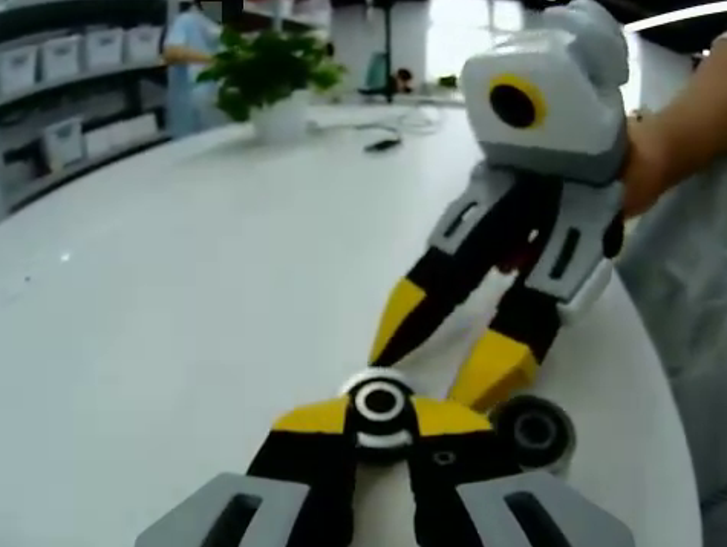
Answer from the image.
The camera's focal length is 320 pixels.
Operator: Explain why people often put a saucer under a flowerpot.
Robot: A saucer catches the water that drains out, so it doesn't wet or stain the surface below.
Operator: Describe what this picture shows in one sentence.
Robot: Two grippers with yellow, black and grey fingers work over a white table, one holding a small round black-and-white part and the other held by a person's hand, with a potted plant and shelves in the background.
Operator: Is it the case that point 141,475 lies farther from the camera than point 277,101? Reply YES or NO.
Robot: NO.
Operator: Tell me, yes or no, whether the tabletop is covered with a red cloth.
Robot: No, the tabletop is bare and white.
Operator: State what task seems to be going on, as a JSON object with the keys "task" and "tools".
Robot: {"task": "handling small round wheel-like parts on a table", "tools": ["two grippers with yellow-tipped fingers"]}
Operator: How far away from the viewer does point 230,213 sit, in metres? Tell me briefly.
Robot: 0.354 m, roughly.
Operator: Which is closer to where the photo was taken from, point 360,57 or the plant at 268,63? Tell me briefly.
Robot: The plant at 268,63 is closer to the camera.
